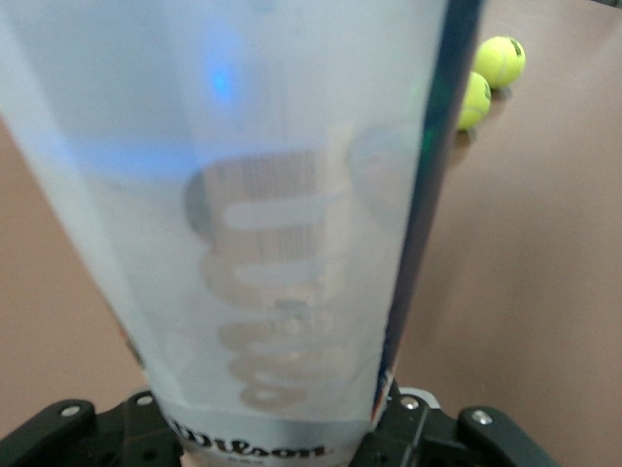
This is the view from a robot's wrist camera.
Input: Depth of the spot at (554, 106) from the viewer?
(a) 368 millimeters
(b) 546 millimeters
Output: b
Input: For the spot at (501, 132) and the spot at (232, 335), which is farther from the camera?
(a) the spot at (232, 335)
(b) the spot at (501, 132)
Output: b
Input: I want to know how far the spot at (72, 358) is from the camera.
(a) 172 millimeters
(b) 255 millimeters
Output: b
Input: Work out how far the spot at (590, 302) is from the camera's viewpoint.
(a) 333 millimeters
(b) 546 millimeters
Output: a
Input: Need the farther of the spot at (28, 248) and the spot at (277, 277) from the camera.
(a) the spot at (277, 277)
(b) the spot at (28, 248)
Output: b
